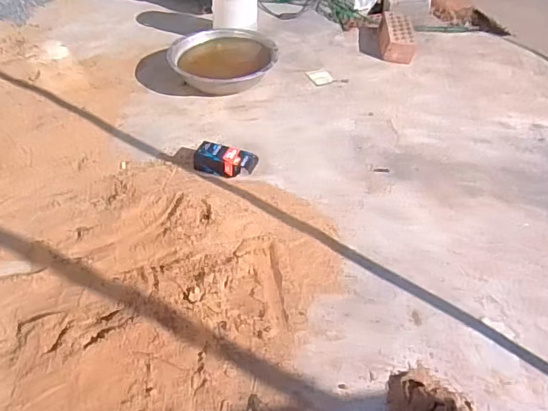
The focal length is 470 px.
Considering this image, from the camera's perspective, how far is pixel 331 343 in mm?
977

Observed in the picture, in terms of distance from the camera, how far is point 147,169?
1.285 m

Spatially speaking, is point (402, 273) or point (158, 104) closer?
point (402, 273)

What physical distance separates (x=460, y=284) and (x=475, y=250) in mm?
131

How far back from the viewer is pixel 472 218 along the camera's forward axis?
1.292 metres

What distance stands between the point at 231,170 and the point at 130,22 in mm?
1027

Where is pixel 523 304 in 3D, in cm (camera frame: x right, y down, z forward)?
(54.7, 21.8, 111.2)

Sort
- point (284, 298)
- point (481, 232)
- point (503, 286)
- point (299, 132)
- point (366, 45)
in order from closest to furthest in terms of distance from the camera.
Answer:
1. point (284, 298)
2. point (503, 286)
3. point (481, 232)
4. point (299, 132)
5. point (366, 45)

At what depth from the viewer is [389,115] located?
1.582m

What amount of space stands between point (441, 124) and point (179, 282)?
3.386 feet

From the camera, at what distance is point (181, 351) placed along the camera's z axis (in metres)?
0.925

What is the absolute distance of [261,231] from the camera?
1.151 metres

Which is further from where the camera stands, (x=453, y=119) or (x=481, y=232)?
(x=453, y=119)

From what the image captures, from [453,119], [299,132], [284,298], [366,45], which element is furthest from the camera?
[366,45]

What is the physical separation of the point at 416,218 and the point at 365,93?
22.78 inches

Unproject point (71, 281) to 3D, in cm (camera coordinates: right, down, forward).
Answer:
(-44.8, 16.8, 101.6)

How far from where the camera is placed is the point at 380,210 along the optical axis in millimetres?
1249

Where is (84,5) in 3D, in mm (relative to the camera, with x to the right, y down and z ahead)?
(-848, -895, 2023)

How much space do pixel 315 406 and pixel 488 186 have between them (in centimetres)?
84.3

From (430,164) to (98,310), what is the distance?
100.1cm

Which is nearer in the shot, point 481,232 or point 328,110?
point 481,232

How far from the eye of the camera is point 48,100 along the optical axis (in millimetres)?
1480

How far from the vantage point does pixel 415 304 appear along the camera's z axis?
3.500ft
